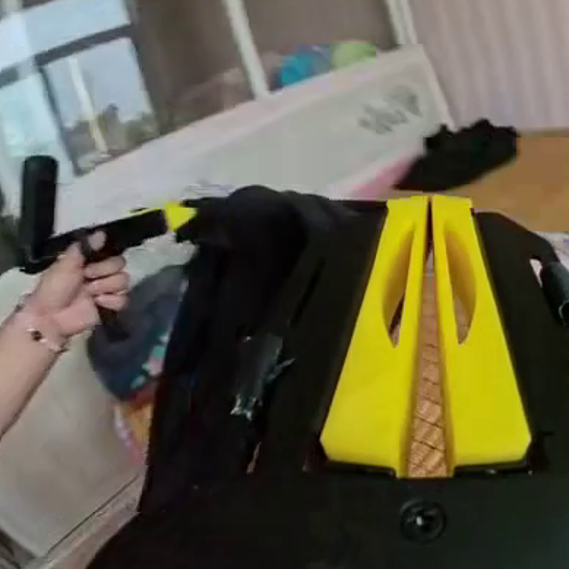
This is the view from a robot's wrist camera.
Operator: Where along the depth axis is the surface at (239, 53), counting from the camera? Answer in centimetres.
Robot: 135.1 centimetres.
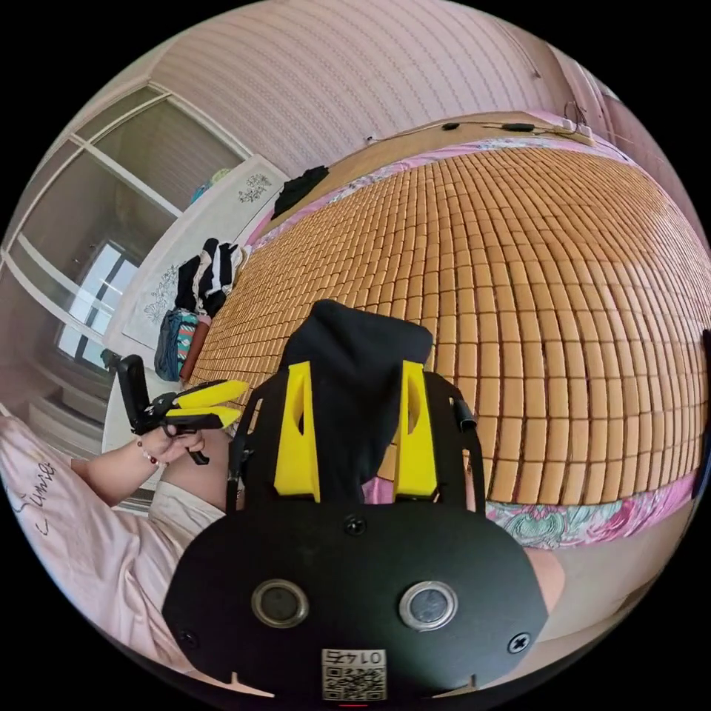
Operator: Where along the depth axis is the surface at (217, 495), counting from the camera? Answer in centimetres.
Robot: 36.4 centimetres.
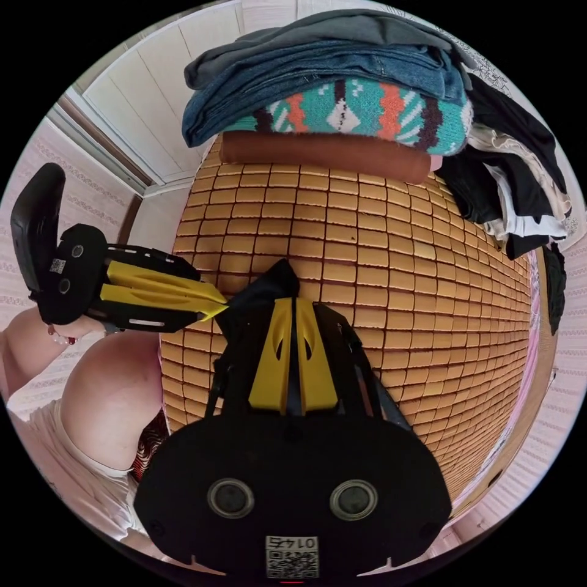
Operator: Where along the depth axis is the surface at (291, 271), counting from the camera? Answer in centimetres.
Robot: 15.0 centimetres.
